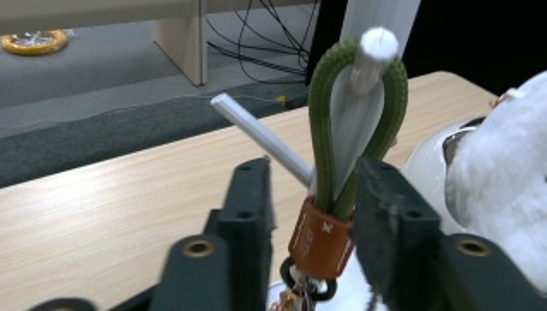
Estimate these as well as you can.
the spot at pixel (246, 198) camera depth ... 0.085 m
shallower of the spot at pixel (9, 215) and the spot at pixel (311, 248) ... the spot at pixel (311, 248)
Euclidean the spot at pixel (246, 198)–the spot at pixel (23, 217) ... 0.283 m
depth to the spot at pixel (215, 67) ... 1.877 m
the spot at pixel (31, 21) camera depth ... 1.257 m
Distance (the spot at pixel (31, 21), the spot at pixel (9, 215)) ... 1.239 m
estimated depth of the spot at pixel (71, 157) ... 1.271 m
